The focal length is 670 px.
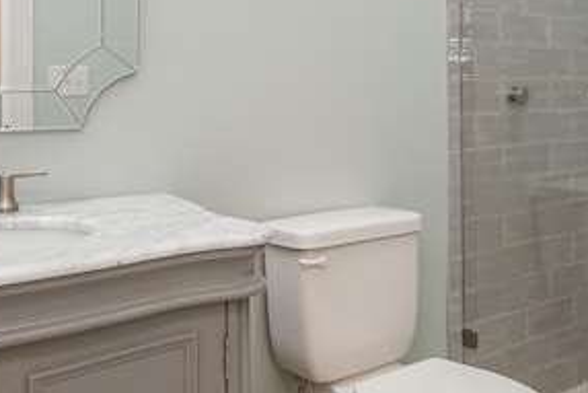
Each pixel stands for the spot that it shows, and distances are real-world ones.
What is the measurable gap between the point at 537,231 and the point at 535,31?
68 cm

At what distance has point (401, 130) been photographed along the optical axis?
201cm

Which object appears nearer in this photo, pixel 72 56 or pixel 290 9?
pixel 72 56

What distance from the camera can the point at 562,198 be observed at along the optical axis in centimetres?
229

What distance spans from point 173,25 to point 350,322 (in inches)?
32.8

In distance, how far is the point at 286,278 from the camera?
1.64 m

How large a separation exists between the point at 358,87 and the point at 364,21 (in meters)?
0.19

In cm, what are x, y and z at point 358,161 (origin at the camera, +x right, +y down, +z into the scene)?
(19, -11, 193)

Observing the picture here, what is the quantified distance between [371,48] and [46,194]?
97 cm

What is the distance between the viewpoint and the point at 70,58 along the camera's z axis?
146cm

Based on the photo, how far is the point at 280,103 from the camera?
5.77 feet

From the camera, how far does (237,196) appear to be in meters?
1.72

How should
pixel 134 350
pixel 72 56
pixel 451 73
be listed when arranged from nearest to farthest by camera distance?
1. pixel 134 350
2. pixel 72 56
3. pixel 451 73

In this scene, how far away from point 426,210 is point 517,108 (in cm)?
47

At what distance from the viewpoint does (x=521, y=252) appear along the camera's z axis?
7.38 ft

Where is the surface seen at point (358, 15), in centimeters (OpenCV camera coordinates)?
(19, -53, 187)

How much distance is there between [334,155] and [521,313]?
2.98 ft

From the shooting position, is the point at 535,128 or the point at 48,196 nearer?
the point at 48,196

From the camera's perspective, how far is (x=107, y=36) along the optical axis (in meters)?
1.48

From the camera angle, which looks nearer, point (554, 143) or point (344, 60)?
point (344, 60)

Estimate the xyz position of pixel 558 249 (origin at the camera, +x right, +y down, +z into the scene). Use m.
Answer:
(0.92, 0.18, 2.29)

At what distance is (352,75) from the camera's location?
188 cm

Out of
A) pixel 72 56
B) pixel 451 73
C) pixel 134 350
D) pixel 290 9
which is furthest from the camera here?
pixel 451 73
